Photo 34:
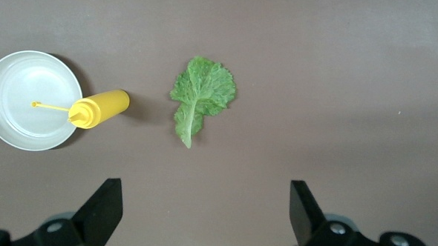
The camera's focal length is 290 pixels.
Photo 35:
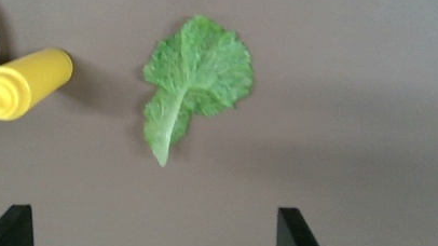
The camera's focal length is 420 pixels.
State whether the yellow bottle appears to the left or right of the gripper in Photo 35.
left
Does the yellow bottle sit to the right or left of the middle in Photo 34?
left
